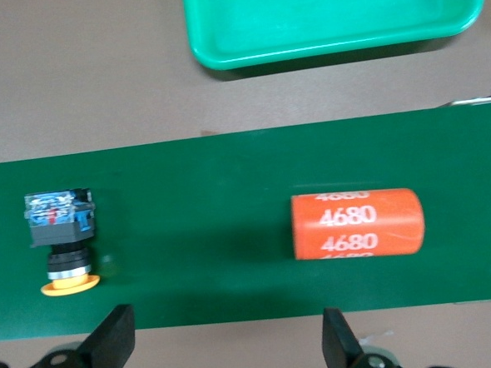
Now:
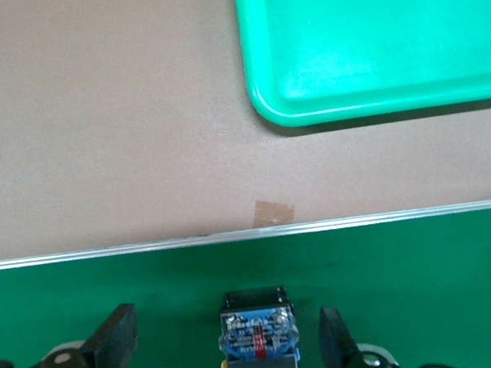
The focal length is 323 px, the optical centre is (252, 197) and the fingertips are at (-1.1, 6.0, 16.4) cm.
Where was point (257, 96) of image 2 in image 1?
[196, 47]
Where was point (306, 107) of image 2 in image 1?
[235, 55]
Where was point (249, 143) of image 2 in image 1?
[194, 86]
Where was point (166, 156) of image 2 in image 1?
[129, 95]
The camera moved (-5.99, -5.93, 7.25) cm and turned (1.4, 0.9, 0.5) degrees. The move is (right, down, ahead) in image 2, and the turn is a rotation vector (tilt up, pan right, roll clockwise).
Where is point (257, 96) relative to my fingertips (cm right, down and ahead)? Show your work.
Match in image 1: (196, 47)
Lens distortion: small
Corrected for the turn = (196, 47) rotated by (-1.4, -0.9, -0.5) degrees = (190, 57)
Parallax in x = 190 - 257 = -67 px
Pixels from centre = 190 - 252 = -62 px
Depth = (focal length * move right - pixels from centre * move ahead) / parallax = (323 * (-5.99) - (-62) * 7.25) / (-67) = (-1934.77 - (-449.5)) / (-67) = -1485.27 / (-67) = 22.2 cm
Right of the camera = (x - centre x) * depth / focal length = (257 - 252) * 22.2 / 323 = 0.3 cm
Down from the camera = (y - centre y) * depth / focal length = (96 - 197) * 22.2 / 323 = -6.9 cm
Offset = (right, down, depth) - fingertips = (0.3, -6.9, 22.2) - (-1.1, 6.0, 16.4) = (1.4, -12.9, 5.8) cm
Between the fingers? no
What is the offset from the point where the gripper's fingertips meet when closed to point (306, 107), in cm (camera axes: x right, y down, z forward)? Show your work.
Match in image 1: (235, 55)
Lens distortion: small
Corrected for the turn = (235, 55) rotated by (-1.4, -0.9, -0.5) degrees = (229, 64)
Parallax in x = 229 - 306 = -77 px
Pixels from centre = 229 - 252 = -23 px
Depth = (focal length * move right - pixels from centre * move ahead) / parallax = (323 * (-5.99) - (-23) * 7.25) / (-77) = (-1934.77 - (-166.75)) / (-77) = -1768.02 / (-77) = 23.0 cm
Right of the camera = (x - centre x) * depth / focal length = (306 - 252) * 23.0 / 323 = 3.8 cm
Down from the camera = (y - centre y) * depth / focal length = (107 - 197) * 23.0 / 323 = -6.4 cm
Offset = (right, down, depth) - fingertips = (3.8, -6.4, 23.0) - (-1.1, 6.0, 16.4) = (4.9, -12.4, 6.6) cm
Between the fingers? no
